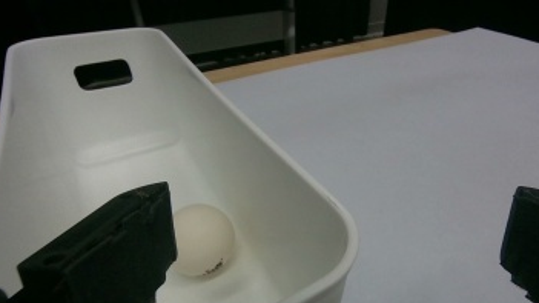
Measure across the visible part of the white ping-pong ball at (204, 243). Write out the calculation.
True span ≈ 3.9 cm
Opposite edges: (204, 205), (204, 274)
Span in pixels = 274 - 205 = 69 px
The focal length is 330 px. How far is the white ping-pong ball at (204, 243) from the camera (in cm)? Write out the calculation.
Distance = focal length · true span / span in pixels = 330 · 3.9 / 69 = 18.7 cm
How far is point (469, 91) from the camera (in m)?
0.416
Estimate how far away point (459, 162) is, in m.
0.295
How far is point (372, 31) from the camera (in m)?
2.703
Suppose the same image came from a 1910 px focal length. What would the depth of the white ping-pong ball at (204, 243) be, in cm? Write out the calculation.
Distance = focal length · true span / span in pixels = 1910 · 3.9 / 69 = 108.0 cm
